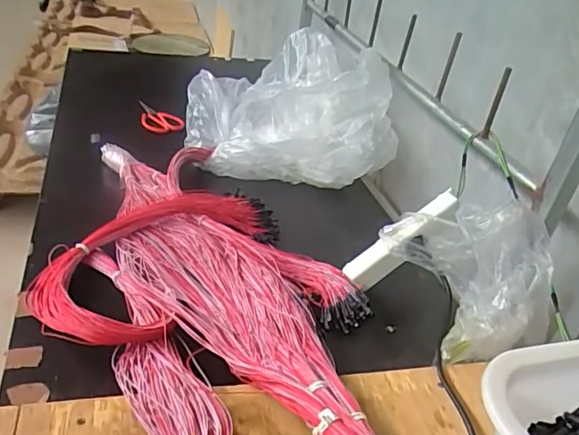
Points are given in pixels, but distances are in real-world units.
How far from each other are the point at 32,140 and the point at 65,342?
1.71 metres

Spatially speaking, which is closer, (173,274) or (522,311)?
(522,311)

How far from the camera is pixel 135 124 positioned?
1.15m

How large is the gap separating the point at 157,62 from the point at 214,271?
3.372 ft

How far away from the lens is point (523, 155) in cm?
72.8

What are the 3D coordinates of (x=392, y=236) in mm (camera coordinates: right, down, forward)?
(142, 26, 730)

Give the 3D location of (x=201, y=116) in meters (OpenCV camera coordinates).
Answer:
(-0.188, -0.214, 1.104)

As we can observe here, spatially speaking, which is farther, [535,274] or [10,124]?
[10,124]

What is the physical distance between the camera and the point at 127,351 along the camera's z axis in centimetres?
58.0

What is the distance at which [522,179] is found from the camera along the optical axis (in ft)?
2.12

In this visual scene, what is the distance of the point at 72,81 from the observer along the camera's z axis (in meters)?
1.29

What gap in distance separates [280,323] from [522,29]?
0.55 metres

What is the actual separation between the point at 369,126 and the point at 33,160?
147.2 cm

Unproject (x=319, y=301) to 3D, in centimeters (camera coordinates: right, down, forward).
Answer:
(4.0, 11.5, 70.9)

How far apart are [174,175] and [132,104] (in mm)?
404

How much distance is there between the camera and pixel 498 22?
82.7 centimetres

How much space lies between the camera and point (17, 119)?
2.22 m

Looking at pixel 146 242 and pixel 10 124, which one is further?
pixel 10 124

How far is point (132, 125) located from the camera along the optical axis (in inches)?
45.04

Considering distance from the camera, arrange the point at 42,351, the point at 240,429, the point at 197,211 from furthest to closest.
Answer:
1. the point at 197,211
2. the point at 42,351
3. the point at 240,429

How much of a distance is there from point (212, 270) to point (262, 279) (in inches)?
3.07

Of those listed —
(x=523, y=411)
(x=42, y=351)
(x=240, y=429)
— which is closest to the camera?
(x=523, y=411)

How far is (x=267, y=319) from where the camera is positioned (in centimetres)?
64.9
